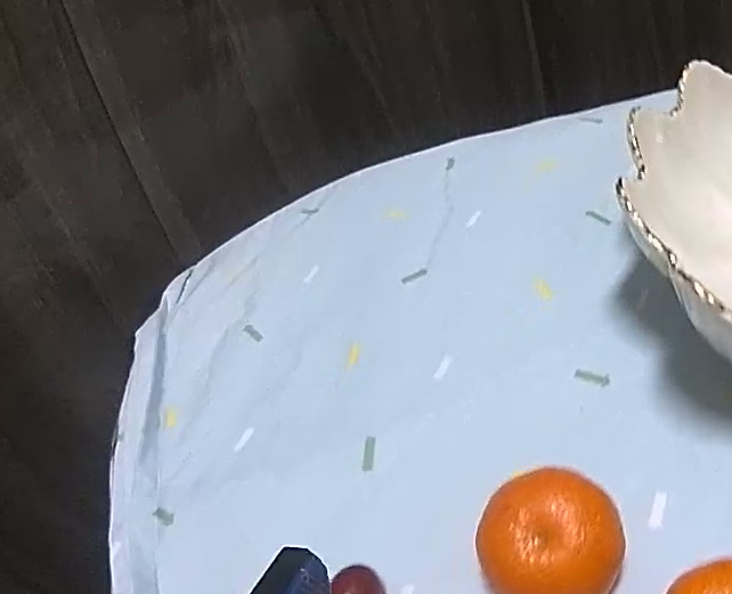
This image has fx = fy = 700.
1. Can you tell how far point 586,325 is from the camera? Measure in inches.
12.0 in.
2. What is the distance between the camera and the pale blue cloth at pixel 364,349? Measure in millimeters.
339 mm.
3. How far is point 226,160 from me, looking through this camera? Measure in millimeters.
531 mm.
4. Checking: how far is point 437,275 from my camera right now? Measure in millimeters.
366 mm.
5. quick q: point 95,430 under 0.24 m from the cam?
No.
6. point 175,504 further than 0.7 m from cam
No.
